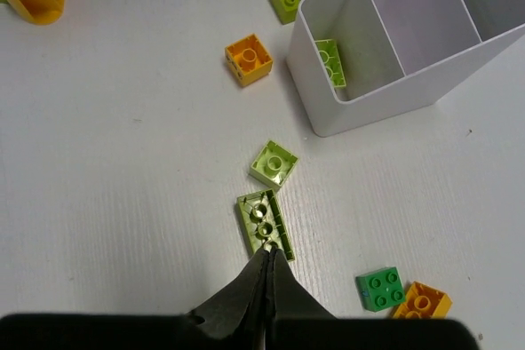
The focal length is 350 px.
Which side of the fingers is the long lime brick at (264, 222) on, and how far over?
Left by 1.1 centimetres.
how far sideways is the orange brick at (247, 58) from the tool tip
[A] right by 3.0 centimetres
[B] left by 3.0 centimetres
B
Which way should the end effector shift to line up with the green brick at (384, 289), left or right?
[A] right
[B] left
A
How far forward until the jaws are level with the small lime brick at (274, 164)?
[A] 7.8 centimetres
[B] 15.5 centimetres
B
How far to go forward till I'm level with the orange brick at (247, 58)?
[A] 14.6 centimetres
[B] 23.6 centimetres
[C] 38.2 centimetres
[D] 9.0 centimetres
B
